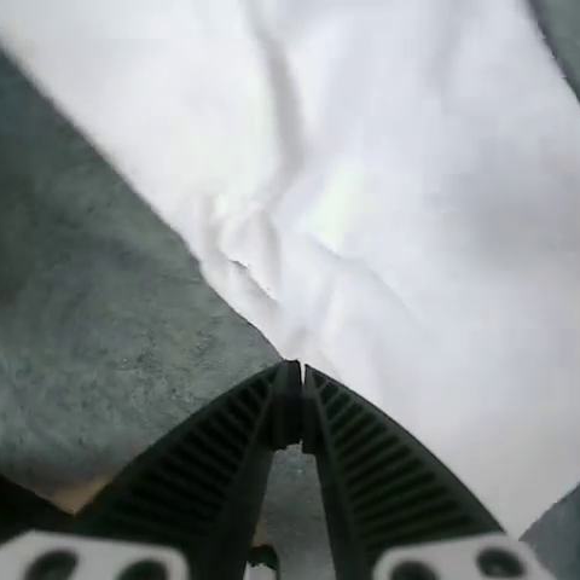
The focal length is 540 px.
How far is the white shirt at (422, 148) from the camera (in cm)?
19.9
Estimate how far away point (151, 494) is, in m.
0.087
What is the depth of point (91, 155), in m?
0.199
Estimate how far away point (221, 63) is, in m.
0.185
